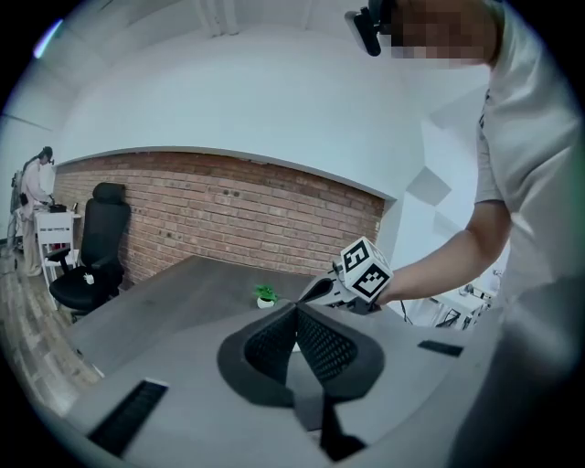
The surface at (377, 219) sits 37.9 in from the camera.
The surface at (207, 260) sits 31.3 in from the camera.
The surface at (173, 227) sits 31.2 in from the camera.
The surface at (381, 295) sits 8.9 in from the camera.
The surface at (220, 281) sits 23.7 in from the camera.
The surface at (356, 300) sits 8.7 in from the camera.
